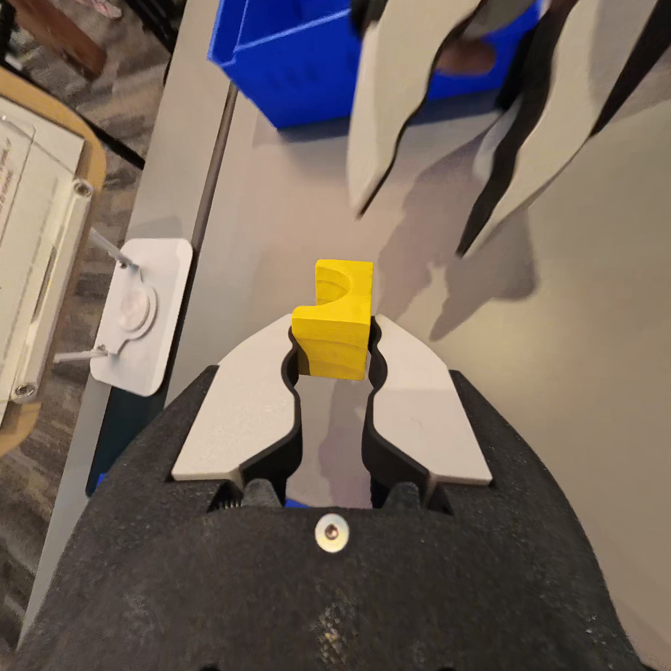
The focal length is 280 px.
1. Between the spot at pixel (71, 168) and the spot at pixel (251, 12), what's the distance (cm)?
About 26.4 centimeters apart.
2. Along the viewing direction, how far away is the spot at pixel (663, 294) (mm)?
206 millimeters or so.
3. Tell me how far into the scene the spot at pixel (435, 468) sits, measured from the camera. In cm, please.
Somewhere near 6.4 centimeters.
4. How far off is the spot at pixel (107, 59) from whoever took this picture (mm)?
The spot at pixel (107, 59) sits about 2091 millimeters away.
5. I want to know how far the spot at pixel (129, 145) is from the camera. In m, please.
Its depth is about 1.818 meters.
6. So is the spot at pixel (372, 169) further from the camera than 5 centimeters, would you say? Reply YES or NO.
YES
